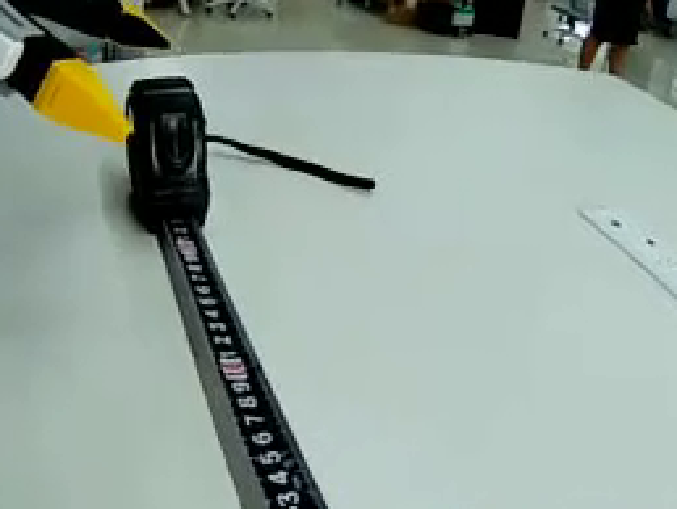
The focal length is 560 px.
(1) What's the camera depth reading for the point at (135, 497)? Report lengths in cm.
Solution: Its depth is about 19 centimetres.
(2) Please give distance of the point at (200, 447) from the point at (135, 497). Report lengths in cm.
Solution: Around 4 centimetres.
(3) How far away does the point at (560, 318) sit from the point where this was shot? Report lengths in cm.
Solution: Depth: 32 centimetres.
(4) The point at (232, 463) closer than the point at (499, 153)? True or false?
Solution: true
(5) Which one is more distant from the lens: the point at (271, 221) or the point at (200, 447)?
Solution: The point at (271, 221) is more distant.
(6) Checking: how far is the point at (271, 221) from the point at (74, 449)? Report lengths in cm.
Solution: The distance is about 20 centimetres.
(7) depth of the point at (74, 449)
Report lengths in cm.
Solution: About 20 centimetres.
